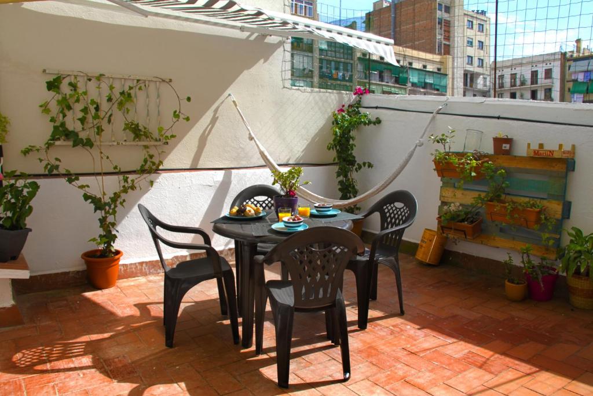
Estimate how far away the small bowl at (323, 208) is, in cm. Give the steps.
Endpoints: (313, 207), (332, 207)
Actual size ≈ 12.8 cm
Size in pixels = 332 − 313 = 19 px
Focal length ≈ 470 px
Distance = focal length × actual size / size in pixels = 470 × 12.8 / 19 = 316.6 cm
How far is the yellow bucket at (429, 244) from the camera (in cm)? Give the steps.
Endpoints: (436, 230), (426, 264)
Actual size ≈ 32.6 cm
Size in pixels = √((436 − 426)² + (264 − 230)²) = 35 px
Distance = focal length × actual size / size in pixels = 470 × 32.6 / 35 = 437.8 cm
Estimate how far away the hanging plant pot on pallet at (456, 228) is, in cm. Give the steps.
Endpoints: (438, 228), (481, 228)
Actual size ≈ 36.4 cm
Size in pixels = 481 − 438 = 43 px
Distance = focal length × actual size / size in pixels = 470 × 36.4 / 43 = 397.9 cm
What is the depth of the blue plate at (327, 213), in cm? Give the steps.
Endpoints: (310, 213), (341, 212)
Actual size ≈ 20.7 cm
Size in pixels = √((341 − 310)² + (213 − 212)²) = 31 px
Distance = focal length × actual size / size in pixels = 470 × 20.7 / 31 = 313.8 cm
